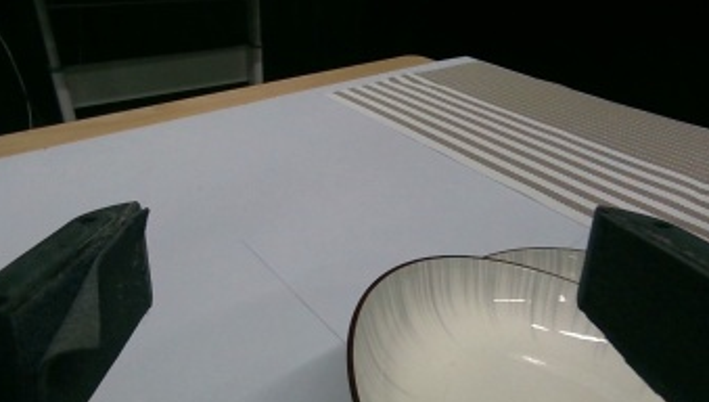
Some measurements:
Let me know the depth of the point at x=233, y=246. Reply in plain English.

Its depth is about 11.4in.

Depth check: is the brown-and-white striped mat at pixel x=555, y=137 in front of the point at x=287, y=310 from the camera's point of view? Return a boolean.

False

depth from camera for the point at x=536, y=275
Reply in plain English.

The camera is 9.6in from the point at x=536, y=275.

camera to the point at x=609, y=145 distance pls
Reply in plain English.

I'd estimate 18.5in.

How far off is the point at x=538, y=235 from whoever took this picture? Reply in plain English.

Its depth is about 13.0in.

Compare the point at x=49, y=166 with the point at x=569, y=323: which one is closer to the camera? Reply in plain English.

The point at x=569, y=323 sits closer.

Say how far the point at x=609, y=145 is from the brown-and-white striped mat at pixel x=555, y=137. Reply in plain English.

That's roughly 2.0in.

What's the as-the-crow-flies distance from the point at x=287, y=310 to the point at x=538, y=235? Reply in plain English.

My estimate is 7.4in.

